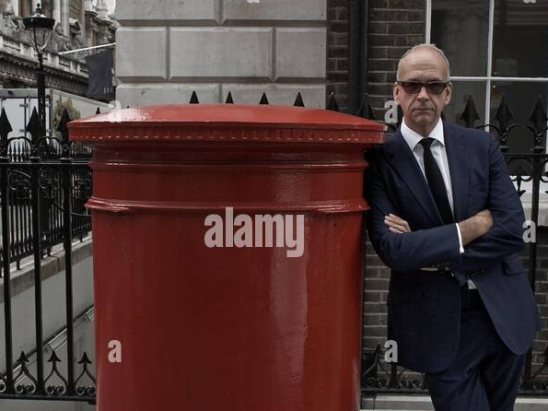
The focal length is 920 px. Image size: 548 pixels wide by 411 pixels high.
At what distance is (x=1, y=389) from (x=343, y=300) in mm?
3042

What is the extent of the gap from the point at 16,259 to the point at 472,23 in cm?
548

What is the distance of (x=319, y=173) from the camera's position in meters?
3.10

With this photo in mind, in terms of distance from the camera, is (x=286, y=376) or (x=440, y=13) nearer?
(x=286, y=376)

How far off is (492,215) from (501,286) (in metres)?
0.26

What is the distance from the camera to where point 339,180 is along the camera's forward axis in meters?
3.17

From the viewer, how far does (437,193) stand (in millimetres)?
3420

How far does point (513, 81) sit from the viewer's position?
714cm

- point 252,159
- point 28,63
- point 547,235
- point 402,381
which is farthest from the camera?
point 28,63

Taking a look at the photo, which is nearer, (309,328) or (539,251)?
(309,328)

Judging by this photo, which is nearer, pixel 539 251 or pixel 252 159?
pixel 252 159

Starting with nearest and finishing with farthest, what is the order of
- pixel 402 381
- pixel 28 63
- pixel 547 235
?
pixel 402 381 → pixel 547 235 → pixel 28 63

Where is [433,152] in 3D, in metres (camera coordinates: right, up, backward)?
(0.59, 0.19, -3.47)

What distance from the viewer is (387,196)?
342cm

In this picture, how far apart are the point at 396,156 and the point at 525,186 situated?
409cm

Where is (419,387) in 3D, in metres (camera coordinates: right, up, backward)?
(0.85, -1.07, -5.34)

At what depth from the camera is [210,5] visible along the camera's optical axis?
7.07 meters

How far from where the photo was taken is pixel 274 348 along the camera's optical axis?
120 inches

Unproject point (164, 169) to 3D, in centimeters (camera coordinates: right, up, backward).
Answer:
(-36, 12, -302)

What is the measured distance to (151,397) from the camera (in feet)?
10.1

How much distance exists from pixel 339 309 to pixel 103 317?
83cm

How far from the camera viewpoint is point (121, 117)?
305cm

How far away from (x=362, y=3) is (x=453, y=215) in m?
3.61
